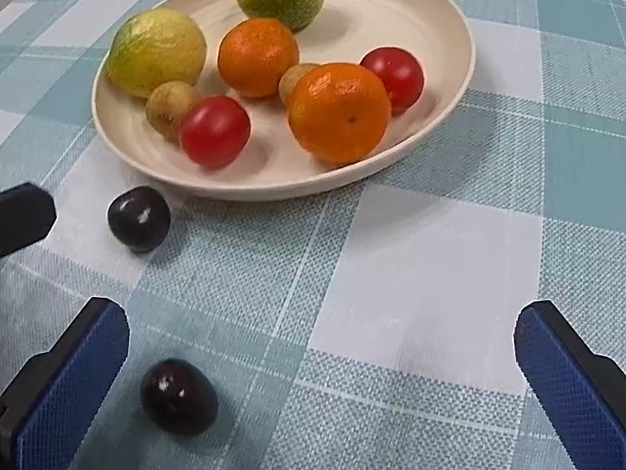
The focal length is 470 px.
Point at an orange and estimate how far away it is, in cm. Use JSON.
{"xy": [339, 107], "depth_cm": 17.6}
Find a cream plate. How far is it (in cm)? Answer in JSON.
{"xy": [374, 3], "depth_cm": 27.7}
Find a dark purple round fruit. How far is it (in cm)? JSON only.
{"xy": [177, 395], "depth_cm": 12.5}
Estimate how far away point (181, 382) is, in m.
0.13
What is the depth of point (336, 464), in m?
0.13
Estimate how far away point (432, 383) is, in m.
0.14
